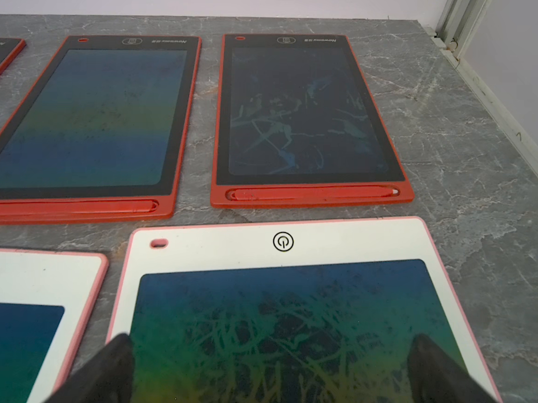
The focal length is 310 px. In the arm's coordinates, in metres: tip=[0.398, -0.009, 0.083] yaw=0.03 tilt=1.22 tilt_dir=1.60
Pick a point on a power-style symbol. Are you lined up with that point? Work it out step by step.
Power-style symbol: pixel (281, 241)
Going straight down, the gripper lands at: (266, 402)
Error right in the picture: about 0.009 m
Error up in the picture: about 0.079 m
Picture right, in the arm's axes = (cos(yaw), sin(yaw)) = (cos(0.03), sin(0.03)) = (1.000, 0.030)
Picture up, in the arm's axes = (-sin(yaw), cos(yaw)) = (-0.030, 1.000)
Move = error right * picture right + error up * picture up = 0.009 * (1.000, 0.030) + 0.079 * (-0.030, 1.000) = (0.007, 0.079) m
Target = tip + move = (0.398, -0.009) + (0.007, 0.079) = (0.405, 0.070) m
Length of the move = sqrt(0.007^2 + 0.079^2) = 0.079 m
Lined up (within 0.02 m)? 0.079 >= 0.02, so no
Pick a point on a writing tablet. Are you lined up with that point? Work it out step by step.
Writing tablet: pixel (80, 160)
Going straight down, the gripper lands at: (266, 402)
Error right in the picture: about -0.141 m
Error up in the picture: about 0.138 m
Picture right, in the arm's axes = (cos(yaw), sin(yaw)) = (cos(0.03), sin(0.03)) = (1.000, 0.030)
Picture up, in the arm's axes = (-sin(yaw), cos(yaw)) = (-0.030, 1.000)
Move = error right * picture right + error up * picture up = -0.141 * (1.000, 0.030) + 0.138 * (-0.030, 1.000) = (-0.145, 0.134) m
Target = tip + move = (0.398, -0.009) + (-0.145, 0.134) = (0.253, 0.125) m
Length of the move = sqrt((-0.145)^2 + 0.134^2) = 0.197 m
Lined up (within 0.02 m)? 0.197 >= 0.02, so no
